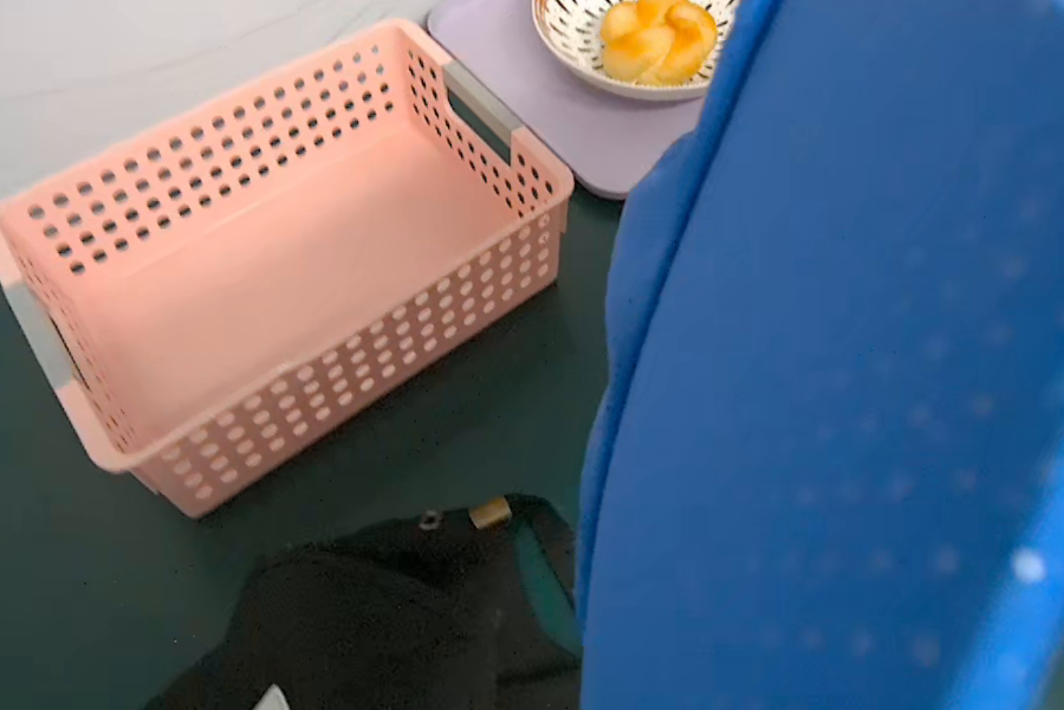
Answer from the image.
The breadth of the pink slotted plastic basket located at 241,270 is about 11.4 inches.
The 3D distance between the lilac tray located at 612,136 and the pink slotted plastic basket located at 241,270 comes to 11.0 inches.
